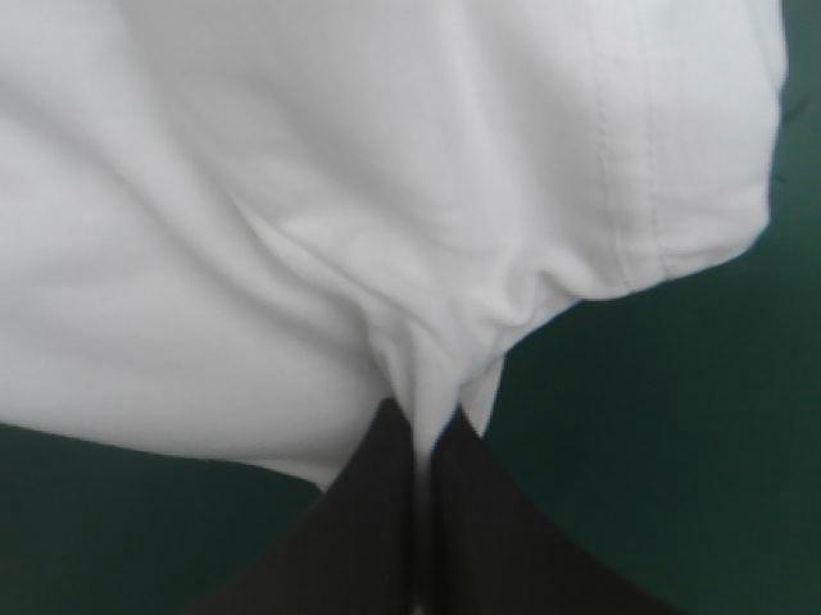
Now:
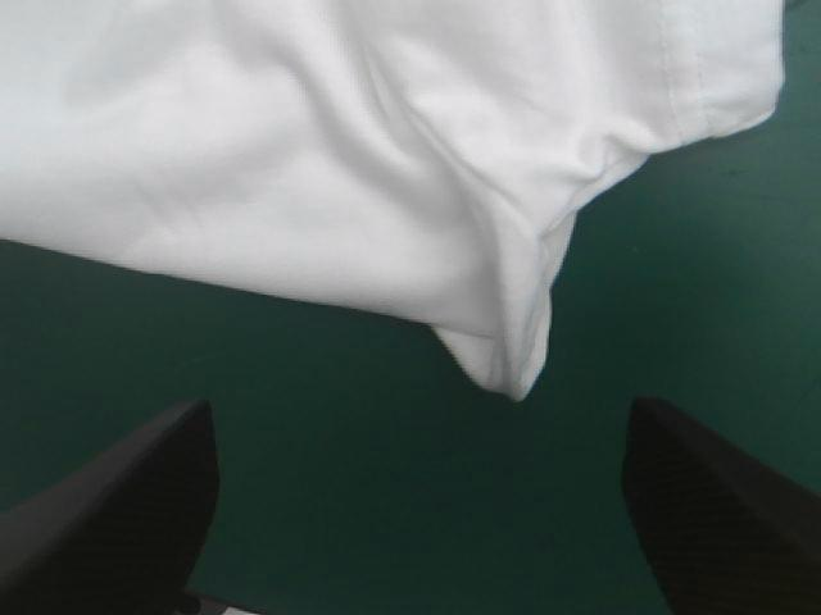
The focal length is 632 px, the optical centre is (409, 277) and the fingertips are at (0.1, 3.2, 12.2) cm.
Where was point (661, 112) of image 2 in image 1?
[603, 255]
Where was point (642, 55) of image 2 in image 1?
[580, 186]
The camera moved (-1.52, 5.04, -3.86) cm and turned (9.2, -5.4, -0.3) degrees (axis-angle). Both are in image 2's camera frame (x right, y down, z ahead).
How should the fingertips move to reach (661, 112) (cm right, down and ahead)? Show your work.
Match in image 1: (603, 255)
Lens distortion: small
Corrected for the turn = (603, 255) rotated by (-9.2, 5.4, 0.3) degrees = (672, 359)
Shift in y = 359 - 112 = 247 px
Pixels from centre = 359 - 277 = 82 px
Depth = (focal length * move down - pixels from centre * move ahead) / shift = (632 * 5.04 - 82 * (-3.86)) / 247 = (3185.28 - (-316.52)) / 247 = 3501.8 / 247 = 14.2 cm
Right of the camera = (x - centre x) * depth / focal length = (661 - 409) * 14.2 / 632 = 5.7 cm
Down from the camera = (y - centre y) * depth / focal length = (112 - 277) * 14.2 / 632 = -3.7 cm
From the fingertips = (right, down, depth) - fingertips = (5.7, -3.7, 14.2) - (0.1, 3.2, 12.2) = (5.6, -6.9, 2.0) cm
Between the fingers? no
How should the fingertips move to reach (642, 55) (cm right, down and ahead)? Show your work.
Match in image 1: (580, 186)
Lens distortion: small
Corrected for the turn = (580, 186) rotated by (-9.2, 5.4, 0.3) degrees = (644, 288)
Shift in y = 288 - 55 = 233 px
Pixels from centre = 288 - 277 = 11 px
Depth = (focal length * move down - pixels from centre * move ahead) / shift = (632 * 5.04 - 11 * (-3.86)) / 233 = (3185.28 - (-42.46)) / 233 = 3227.74 / 233 = 13.9 cm
Right of the camera = (x - centre x) * depth / focal length = (642 - 409) * 13.9 / 632 = 5.1 cm
Down from the camera = (y - centre y) * depth / focal length = (55 - 277) * 13.9 / 632 = -4.9 cm
From the fingertips = (right, down, depth) - fingertips = (5.1, -4.9, 13.9) - (0.1, 3.2, 12.2) = (5.0, -8.1, 1.7) cm
Between the fingers? no
